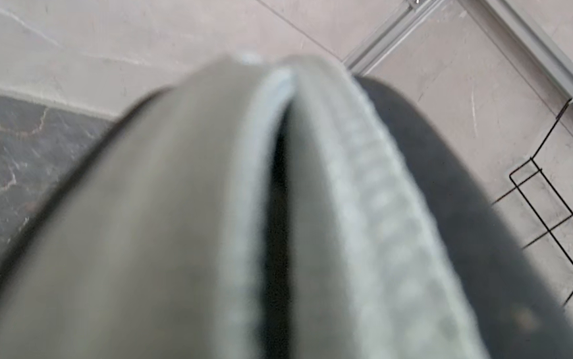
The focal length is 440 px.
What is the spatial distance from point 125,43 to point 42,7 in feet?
0.329

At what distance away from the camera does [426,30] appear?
77.7 centimetres

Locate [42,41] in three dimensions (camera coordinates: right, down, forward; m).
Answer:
(-0.262, -0.137, 0.489)

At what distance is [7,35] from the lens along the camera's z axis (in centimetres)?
46.3

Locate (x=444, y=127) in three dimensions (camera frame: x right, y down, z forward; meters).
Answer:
(0.268, -0.080, 0.745)

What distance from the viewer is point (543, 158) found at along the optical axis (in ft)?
2.166

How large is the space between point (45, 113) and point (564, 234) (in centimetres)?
70.7

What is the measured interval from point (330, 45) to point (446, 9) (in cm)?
20.6

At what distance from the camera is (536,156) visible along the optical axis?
66.5cm

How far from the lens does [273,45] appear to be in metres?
0.690

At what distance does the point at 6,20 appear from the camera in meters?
0.451

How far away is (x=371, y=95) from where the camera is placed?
0.088 metres

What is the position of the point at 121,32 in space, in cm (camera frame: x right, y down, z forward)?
(-19.3, -16.0, 53.1)

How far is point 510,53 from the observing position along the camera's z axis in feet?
2.291

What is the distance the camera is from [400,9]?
776 millimetres
